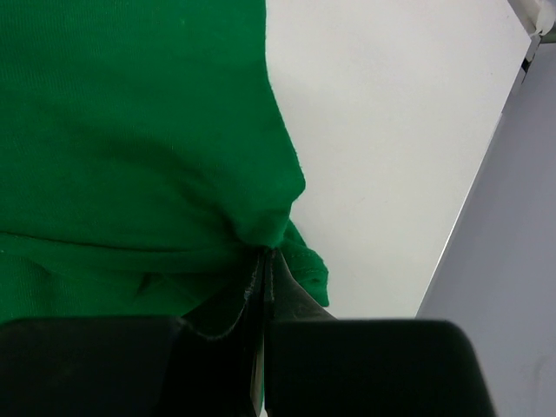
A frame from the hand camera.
Question: Looking at this photo, is the spot at pixel 381,142 or the spot at pixel 402,271 farther from where the picture was taken?
Answer: the spot at pixel 402,271

Question: Looking at this photo, is the spot at pixel 216,190 or the spot at pixel 509,294 farther from where the picture was taken?
Answer: the spot at pixel 509,294

Question: Looking at this photo, is the spot at pixel 307,303 or the spot at pixel 392,149 farther from where the picture was taken?
Answer: the spot at pixel 392,149

Question: How far does the spot at pixel 307,303 sit from the spot at pixel 392,149? Use inches.
Answer: 5.4 inches

Question: Check: the spot at pixel 446,257 nearer than 24 inches to camera? Return a boolean.
Answer: true

